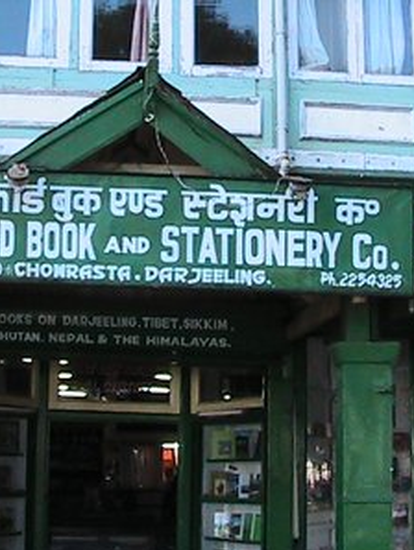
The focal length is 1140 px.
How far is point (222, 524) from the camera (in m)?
10.637
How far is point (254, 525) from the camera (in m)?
10.383
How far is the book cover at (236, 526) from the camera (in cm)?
1053.9
